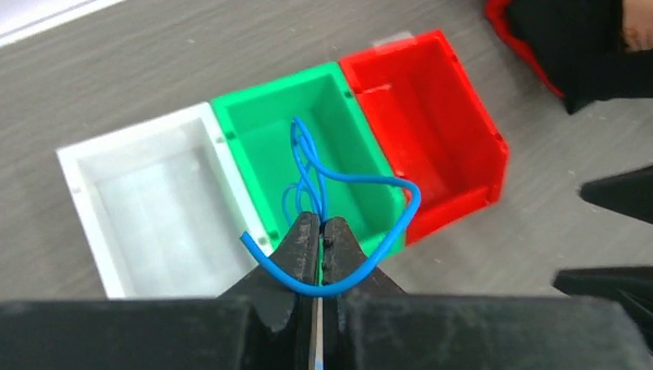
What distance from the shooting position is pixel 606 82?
466 mm

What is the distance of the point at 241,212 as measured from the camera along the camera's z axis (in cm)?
37.3

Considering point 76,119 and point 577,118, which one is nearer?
point 76,119

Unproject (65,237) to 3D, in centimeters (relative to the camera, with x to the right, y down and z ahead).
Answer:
(-22.5, 4.5, 40.7)

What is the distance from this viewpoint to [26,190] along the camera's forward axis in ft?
1.34

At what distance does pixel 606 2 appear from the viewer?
0.56 m

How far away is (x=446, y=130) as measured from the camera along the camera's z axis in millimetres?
501

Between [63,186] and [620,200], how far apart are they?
1.478 ft

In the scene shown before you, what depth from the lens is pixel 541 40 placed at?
53.9 centimetres

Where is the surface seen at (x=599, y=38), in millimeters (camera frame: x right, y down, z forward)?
(323, -173, 548)

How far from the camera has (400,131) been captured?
20.05 inches

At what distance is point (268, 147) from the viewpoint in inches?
18.42

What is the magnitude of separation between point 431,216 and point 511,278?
0.427 feet

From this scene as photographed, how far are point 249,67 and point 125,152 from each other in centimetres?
16.5

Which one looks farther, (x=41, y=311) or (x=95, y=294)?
(x=95, y=294)

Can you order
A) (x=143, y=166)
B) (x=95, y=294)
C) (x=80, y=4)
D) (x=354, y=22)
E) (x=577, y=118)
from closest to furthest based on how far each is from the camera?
(x=95, y=294)
(x=143, y=166)
(x=80, y=4)
(x=354, y=22)
(x=577, y=118)

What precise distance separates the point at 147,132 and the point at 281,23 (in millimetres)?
216
